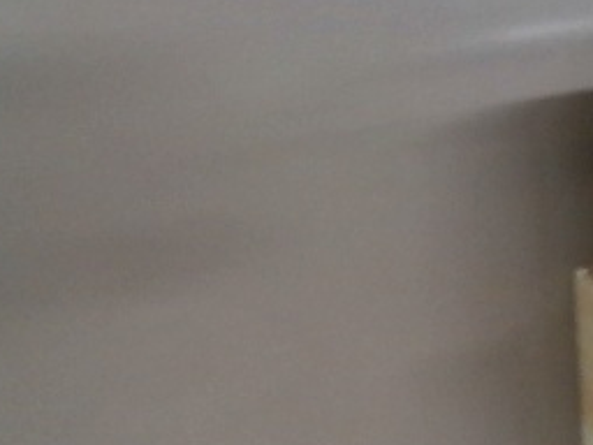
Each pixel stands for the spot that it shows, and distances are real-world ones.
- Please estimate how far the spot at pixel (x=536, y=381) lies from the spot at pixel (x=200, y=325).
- 20 centimetres.
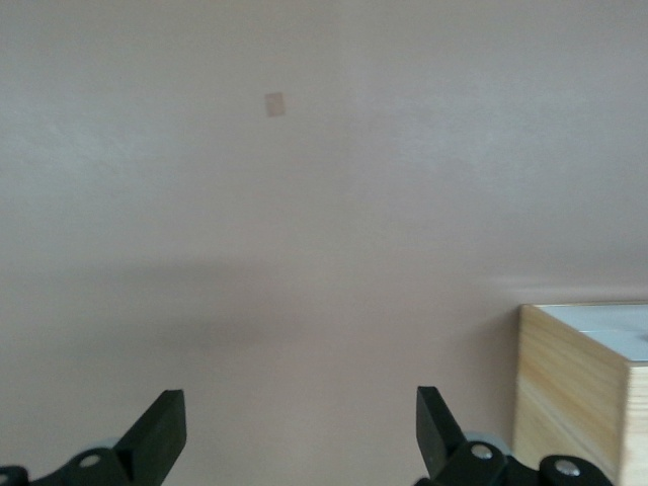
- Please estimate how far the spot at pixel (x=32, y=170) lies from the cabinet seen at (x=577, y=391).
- 72 centimetres.
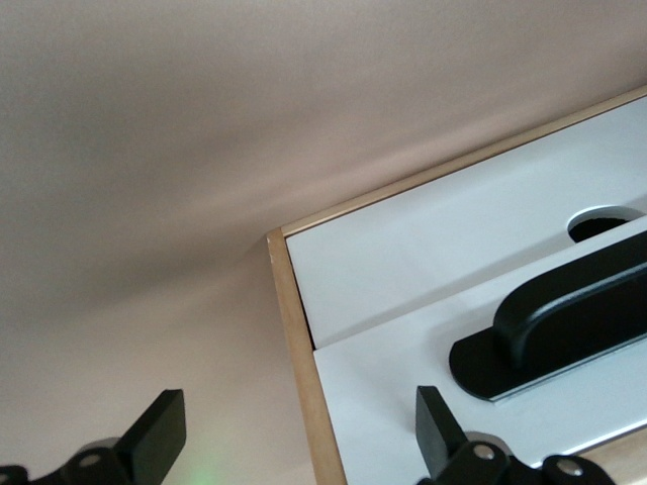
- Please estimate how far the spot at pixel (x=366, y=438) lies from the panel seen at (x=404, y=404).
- 2 centimetres.
